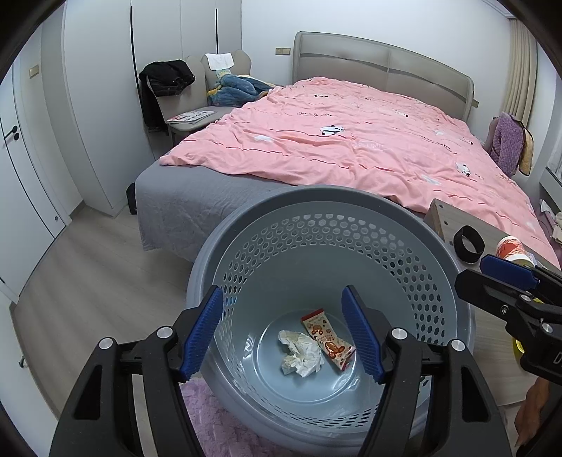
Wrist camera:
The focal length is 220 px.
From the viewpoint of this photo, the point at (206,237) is 57.0 centimetres away.
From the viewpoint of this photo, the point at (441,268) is 19.1 centimetres away.
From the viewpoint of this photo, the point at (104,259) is 92.5 centimetres away.
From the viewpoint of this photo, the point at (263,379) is 31.2 centimetres away.
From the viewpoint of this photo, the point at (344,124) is 76.4 centimetres away.
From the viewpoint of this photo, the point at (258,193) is 50.3 centimetres away.
